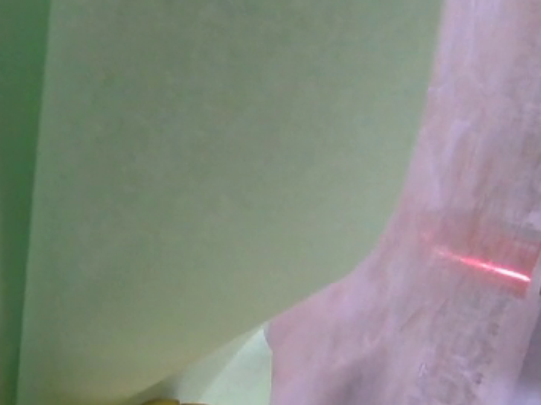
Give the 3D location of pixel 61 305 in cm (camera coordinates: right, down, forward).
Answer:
(-2.4, 1.2, 6.6)

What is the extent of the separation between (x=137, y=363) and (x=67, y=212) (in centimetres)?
2.4

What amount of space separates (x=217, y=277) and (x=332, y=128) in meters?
0.024

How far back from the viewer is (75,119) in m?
0.060

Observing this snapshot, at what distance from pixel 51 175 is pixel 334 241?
0.138 ft

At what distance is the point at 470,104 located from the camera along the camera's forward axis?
19.7 centimetres

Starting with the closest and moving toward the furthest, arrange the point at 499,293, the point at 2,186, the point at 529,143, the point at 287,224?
the point at 2,186
the point at 287,224
the point at 529,143
the point at 499,293

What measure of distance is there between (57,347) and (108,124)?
1.06 inches

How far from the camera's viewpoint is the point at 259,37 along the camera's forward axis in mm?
68

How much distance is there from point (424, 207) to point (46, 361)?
13.9 centimetres

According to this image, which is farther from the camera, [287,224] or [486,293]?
[486,293]

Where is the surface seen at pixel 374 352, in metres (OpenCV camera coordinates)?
(0.030, 0.045, 0.183)

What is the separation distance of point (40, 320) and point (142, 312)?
0.013 metres

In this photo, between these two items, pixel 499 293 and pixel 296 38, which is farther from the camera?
pixel 499 293

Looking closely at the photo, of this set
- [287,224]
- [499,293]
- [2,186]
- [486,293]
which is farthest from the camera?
[499,293]

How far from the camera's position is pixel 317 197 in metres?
0.081

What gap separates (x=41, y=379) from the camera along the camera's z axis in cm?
6.7

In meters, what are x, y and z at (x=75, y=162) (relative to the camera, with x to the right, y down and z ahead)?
(-0.021, -0.004, 0.061)

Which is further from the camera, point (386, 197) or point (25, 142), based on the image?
point (386, 197)

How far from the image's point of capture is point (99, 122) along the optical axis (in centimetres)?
6.1

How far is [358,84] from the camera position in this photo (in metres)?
0.078

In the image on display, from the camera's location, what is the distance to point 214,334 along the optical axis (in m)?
0.082

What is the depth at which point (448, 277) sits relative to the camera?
0.790 feet
